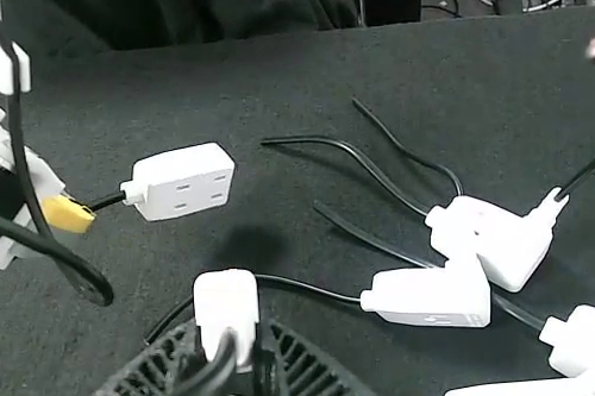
To fit around the small white connector at (177, 183), the fingers should spread 34mm.
The depth of the small white connector at (177, 183) is 276mm.
